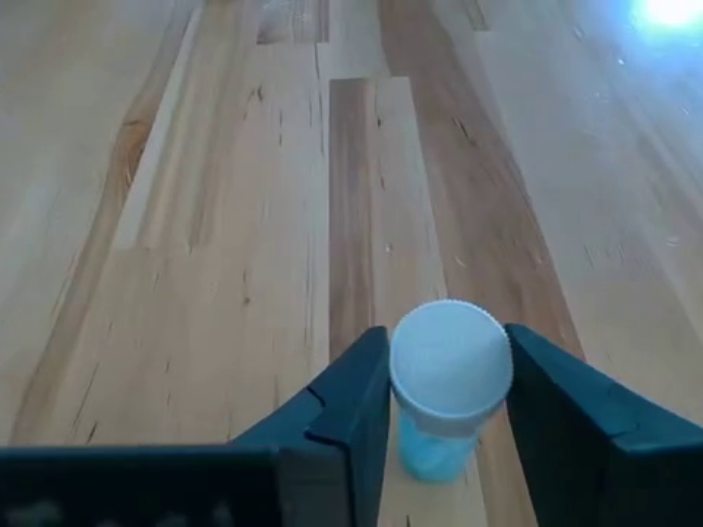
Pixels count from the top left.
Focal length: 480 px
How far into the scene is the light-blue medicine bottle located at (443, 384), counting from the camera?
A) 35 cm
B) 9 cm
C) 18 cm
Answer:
B)
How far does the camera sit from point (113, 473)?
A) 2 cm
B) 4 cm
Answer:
B)
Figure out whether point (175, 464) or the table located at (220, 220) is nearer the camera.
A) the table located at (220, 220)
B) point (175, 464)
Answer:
B)
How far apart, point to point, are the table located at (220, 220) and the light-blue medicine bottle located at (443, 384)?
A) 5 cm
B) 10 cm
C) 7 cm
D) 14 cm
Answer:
D)
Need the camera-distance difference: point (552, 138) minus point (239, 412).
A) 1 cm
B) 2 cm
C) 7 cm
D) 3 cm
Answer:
C)
